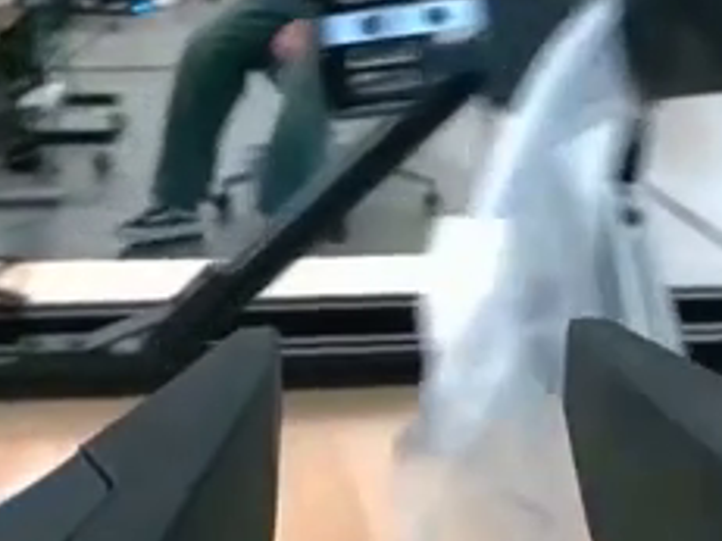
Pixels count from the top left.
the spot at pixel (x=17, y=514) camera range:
2.5 inches
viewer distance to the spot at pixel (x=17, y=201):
113.1 inches
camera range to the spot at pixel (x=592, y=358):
3.9 inches
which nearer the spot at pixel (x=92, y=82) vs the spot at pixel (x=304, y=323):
the spot at pixel (x=304, y=323)
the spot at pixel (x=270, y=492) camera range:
3.8 inches
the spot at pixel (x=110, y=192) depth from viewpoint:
118.3 inches
